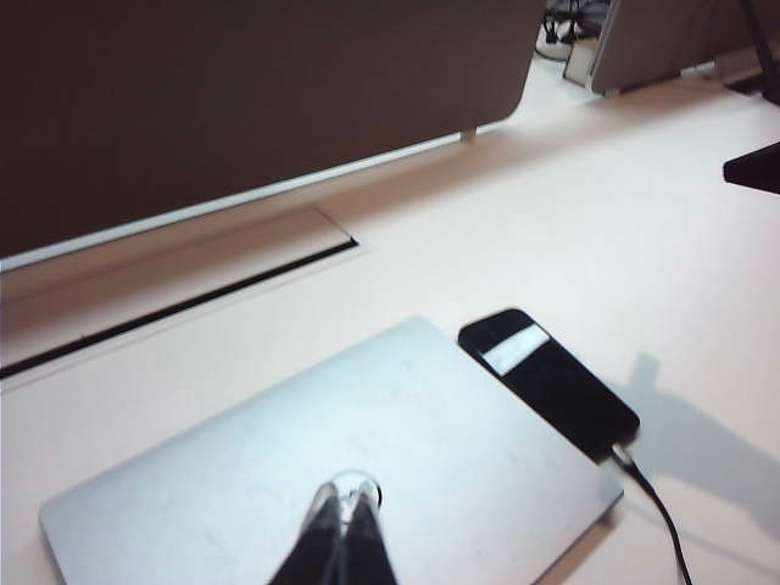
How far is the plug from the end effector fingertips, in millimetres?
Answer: Distance from the fingertips to the plug: 404 millimeters.
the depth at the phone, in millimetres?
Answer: The estimated depth of the phone from the camera is 484 millimeters.
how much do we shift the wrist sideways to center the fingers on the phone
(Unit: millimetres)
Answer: Lining my fingers up with the phone takes a sideways move of 136 millimeters right.
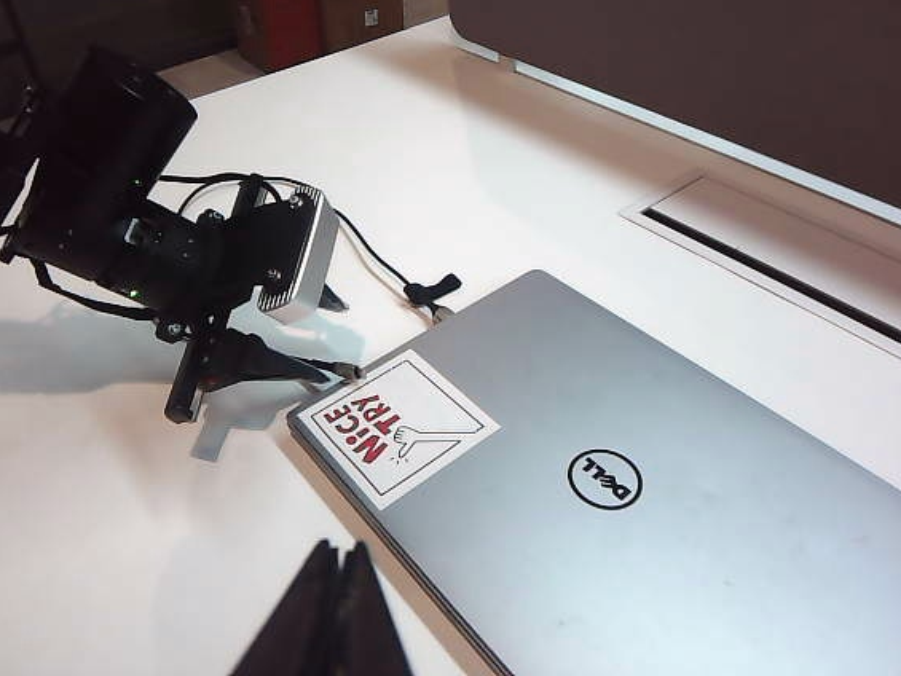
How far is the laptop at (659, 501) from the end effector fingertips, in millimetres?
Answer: Distance from the fingertips to the laptop: 340 millimeters.
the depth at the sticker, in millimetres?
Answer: The estimated depth of the sticker from the camera is 442 millimeters.
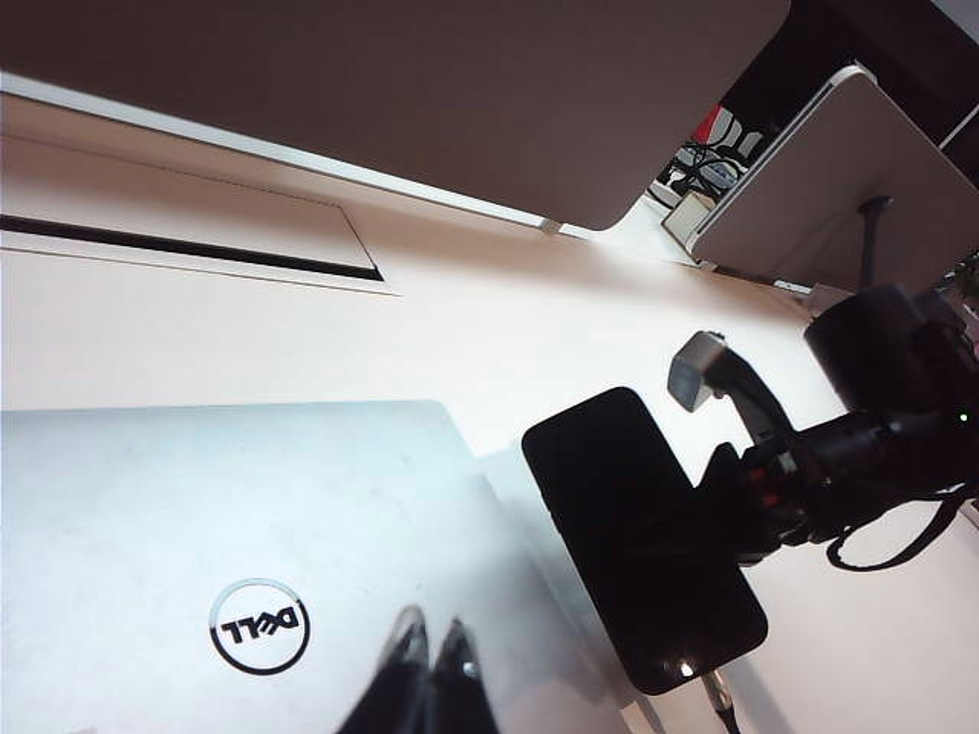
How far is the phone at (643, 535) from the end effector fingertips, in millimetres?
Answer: Distance from the fingertips to the phone at (643, 535): 301 millimeters.
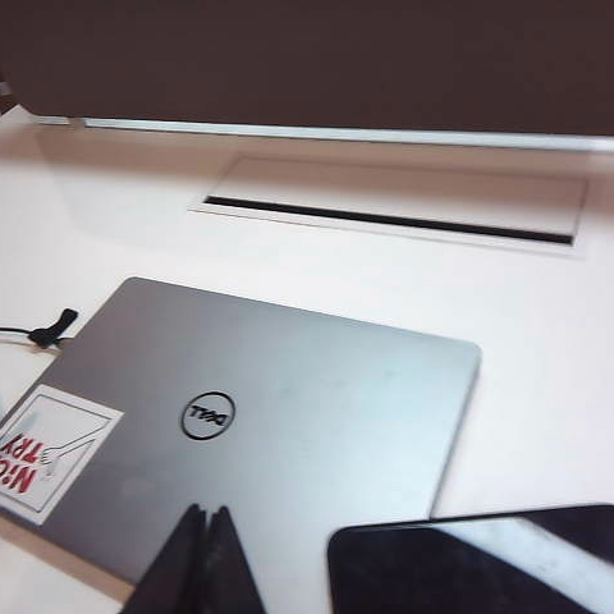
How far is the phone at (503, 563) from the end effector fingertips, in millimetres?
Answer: Distance from the fingertips to the phone at (503, 563): 266 millimeters.
